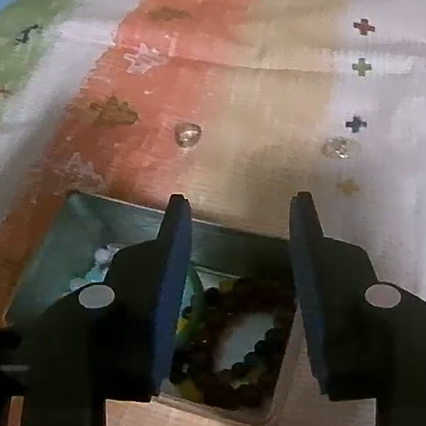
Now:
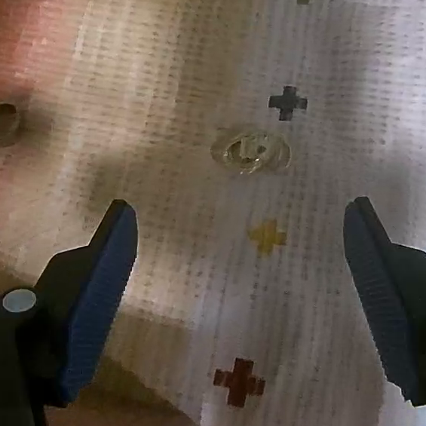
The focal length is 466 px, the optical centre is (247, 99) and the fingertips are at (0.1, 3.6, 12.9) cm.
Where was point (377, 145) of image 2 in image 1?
[406, 141]
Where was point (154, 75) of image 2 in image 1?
[279, 112]
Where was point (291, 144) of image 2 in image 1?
[359, 143]
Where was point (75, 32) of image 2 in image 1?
[229, 90]
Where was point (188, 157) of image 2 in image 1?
[302, 151]
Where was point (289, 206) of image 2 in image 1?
[360, 172]
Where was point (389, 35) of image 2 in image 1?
[409, 87]
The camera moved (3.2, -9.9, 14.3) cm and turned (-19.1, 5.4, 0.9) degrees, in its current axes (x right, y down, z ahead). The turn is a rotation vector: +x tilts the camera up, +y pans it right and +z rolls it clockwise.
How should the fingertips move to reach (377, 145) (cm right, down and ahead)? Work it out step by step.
Match in image 1: (406, 141)
Lens distortion: small
Without the rotation = (406, 141) rotated by (19.1, -5.4, -0.9) degrees = (361, -18)
Shift in y = -18 - 145 = -163 px
Pixels from centre = -18 - 99 = -117 px
Depth = (focal length × move down - pixels from centre × move ahead) / shift = (466 × (-9.9) - (-117) × 14.3) / (-163) = (-4613.4 - (-1673.1)) / (-163) = -2940.3 / (-163) = 18.0 cm
Right of the camera ≈ 5.2 cm
Down from the camera ≈ 1.8 cm
Offset = (right, down, depth) - fingertips = (5.2, 1.8, 18.0) - (0.1, 3.6, 12.9) = (5.1, -1.8, 5.1) cm
Between the fingers? no
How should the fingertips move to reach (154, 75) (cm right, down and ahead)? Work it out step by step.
Match in image 1: (279, 112)
Lens distortion: small
Without the rotation = (279, 112) rotated by (19.1, -5.4, -0.9) degrees = (234, -48)
Shift in y = -48 - 75 = -123 px
Pixels from centre = -48 - 99 = -147 px
Depth = (focal length × move down - pixels from centre × move ahead) / shift = (466 × (-9.9) - (-147) × 14.3) / (-123) = (-4613.4 - (-2102.1)) / (-123) = -2511.3 / (-123) = 20.4 cm
Right of the camera = (x - centre x) × depth / focal length = (154 - 247) × 20.4 / 466 = -4.1 cm
Down from the camera = (y - centre y) × depth / focal length = (75 - 99) × 20.4 / 466 = -1.1 cm
Offset = (right, down, depth) - fingertips = (-4.1, -1.1, 20.4) - (0.1, 3.6, 12.9) = (-4.2, -4.7, 7.5) cm
Between the fingers? no
